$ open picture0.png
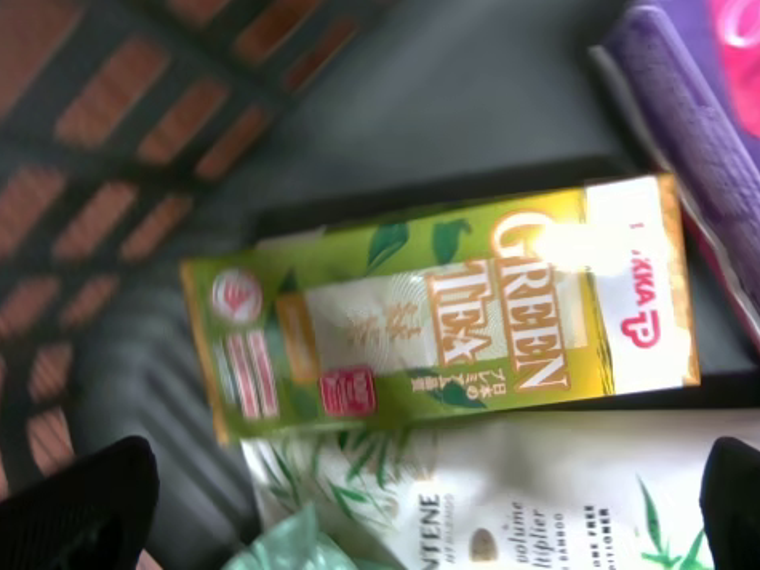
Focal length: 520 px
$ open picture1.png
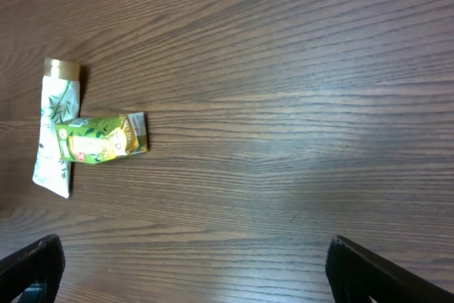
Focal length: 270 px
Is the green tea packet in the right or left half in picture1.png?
left
